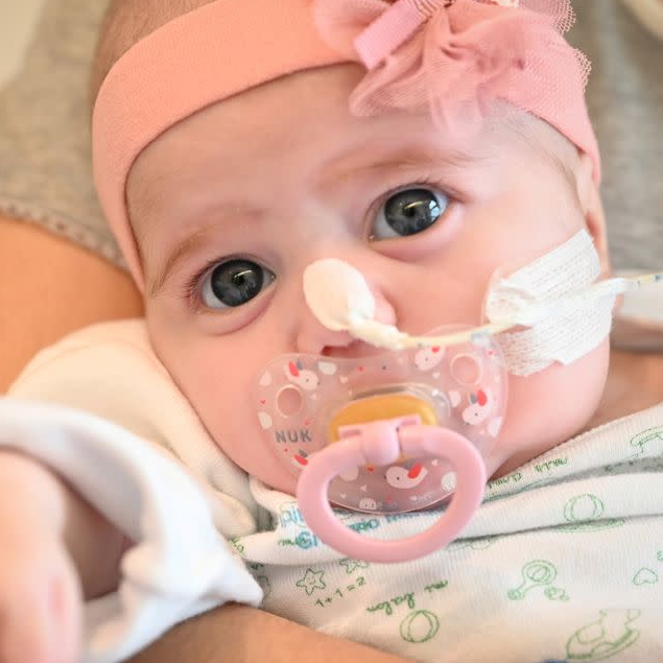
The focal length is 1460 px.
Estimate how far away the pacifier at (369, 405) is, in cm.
28.1
